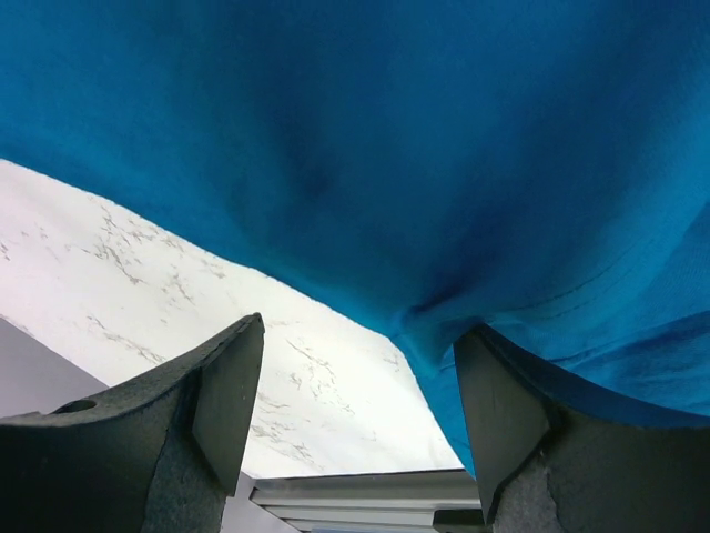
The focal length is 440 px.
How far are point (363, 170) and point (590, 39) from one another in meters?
0.055

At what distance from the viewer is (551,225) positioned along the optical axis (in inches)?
4.12

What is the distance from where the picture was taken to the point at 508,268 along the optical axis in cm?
11.4

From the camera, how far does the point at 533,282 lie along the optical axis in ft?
0.370

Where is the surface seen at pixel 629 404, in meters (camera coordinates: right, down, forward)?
(0.045, 0.023, 0.072)

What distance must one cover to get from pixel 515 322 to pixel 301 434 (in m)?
0.202

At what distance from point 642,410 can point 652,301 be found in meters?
0.057

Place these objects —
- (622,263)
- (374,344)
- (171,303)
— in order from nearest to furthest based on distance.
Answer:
(622,263), (374,344), (171,303)

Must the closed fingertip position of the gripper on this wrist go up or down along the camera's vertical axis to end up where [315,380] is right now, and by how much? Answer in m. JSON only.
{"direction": "down", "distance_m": 0.039}

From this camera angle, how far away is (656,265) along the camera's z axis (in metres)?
0.103

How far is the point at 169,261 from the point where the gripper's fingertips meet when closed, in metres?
0.095

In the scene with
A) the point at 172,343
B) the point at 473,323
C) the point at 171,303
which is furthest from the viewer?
the point at 172,343

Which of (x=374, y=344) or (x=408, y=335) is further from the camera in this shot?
(x=374, y=344)

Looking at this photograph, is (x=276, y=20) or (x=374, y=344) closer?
(x=276, y=20)

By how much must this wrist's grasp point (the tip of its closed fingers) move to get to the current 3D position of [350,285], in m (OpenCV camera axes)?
(-0.002, -0.013, -0.016)

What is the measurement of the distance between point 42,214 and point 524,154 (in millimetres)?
206

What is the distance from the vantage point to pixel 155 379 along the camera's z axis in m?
0.089

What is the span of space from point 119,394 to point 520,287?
96 mm

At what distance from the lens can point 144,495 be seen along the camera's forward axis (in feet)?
0.222

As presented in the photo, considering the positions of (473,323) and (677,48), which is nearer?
(677,48)

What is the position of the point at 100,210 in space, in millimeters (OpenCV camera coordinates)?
(-109, -24, 180)

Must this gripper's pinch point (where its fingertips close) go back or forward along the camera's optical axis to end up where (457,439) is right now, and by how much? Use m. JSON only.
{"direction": "forward", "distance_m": 0.027}

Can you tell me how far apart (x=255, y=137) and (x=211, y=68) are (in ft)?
0.060

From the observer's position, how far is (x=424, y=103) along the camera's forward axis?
0.096 metres

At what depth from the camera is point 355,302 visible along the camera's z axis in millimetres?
139

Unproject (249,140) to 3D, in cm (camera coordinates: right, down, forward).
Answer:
(-2.9, -3.3, 11.1)

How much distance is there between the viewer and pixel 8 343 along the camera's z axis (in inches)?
13.10
